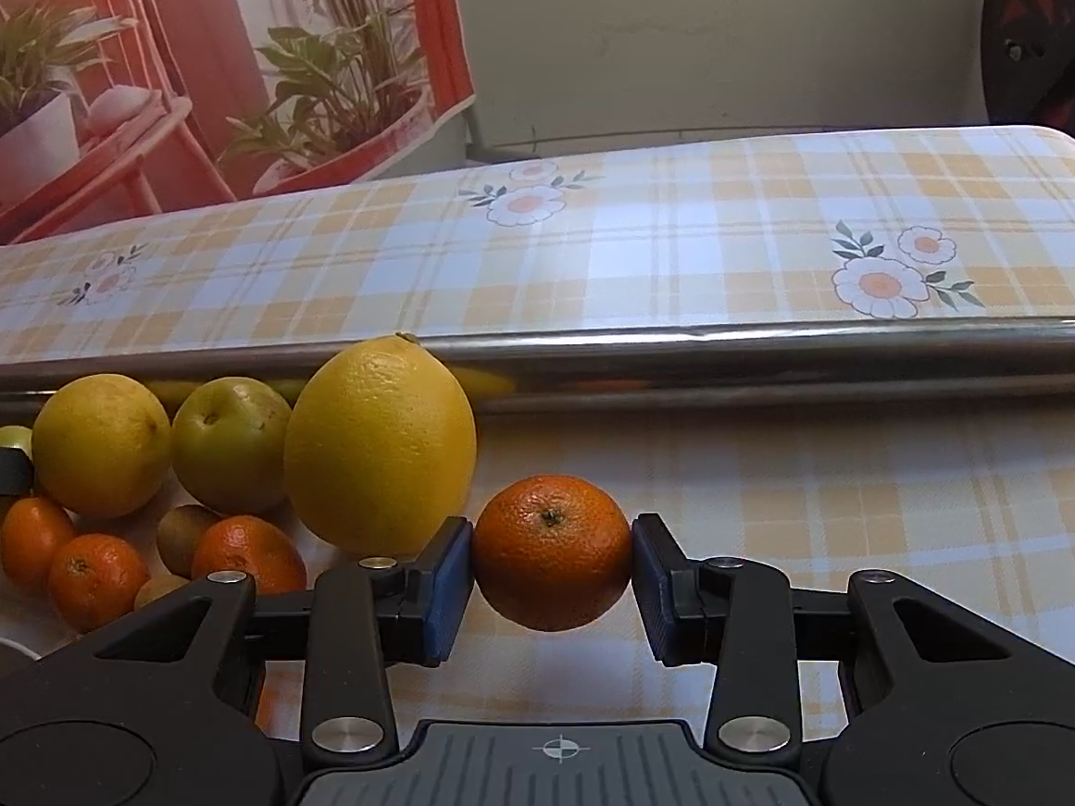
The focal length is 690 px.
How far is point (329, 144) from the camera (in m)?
0.947
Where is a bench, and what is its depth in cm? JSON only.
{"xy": [956, 511], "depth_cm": 18.1}
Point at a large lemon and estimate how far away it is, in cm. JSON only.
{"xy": [381, 446], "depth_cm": 17.7}
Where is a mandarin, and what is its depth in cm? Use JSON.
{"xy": [553, 550], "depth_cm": 12.8}
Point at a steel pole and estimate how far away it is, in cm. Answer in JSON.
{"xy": [817, 353], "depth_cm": 20.2}
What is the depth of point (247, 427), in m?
0.204
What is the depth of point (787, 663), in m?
0.070
